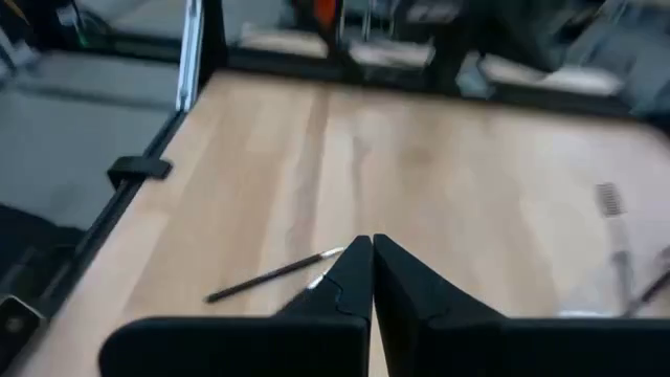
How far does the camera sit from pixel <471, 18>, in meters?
0.28m
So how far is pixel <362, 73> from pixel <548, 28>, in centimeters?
30cm
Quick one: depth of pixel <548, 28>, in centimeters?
25cm
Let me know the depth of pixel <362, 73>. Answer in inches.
21in
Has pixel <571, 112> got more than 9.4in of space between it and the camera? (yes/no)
yes
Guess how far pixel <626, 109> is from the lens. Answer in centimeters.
56cm
